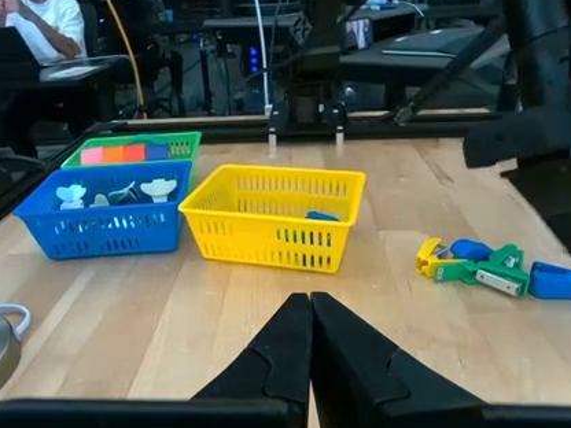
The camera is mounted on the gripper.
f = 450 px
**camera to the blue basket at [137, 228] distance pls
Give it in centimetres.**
40.9

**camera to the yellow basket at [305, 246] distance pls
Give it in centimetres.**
36.8

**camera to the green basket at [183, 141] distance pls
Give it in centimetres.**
58.6

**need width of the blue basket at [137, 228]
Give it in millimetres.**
140

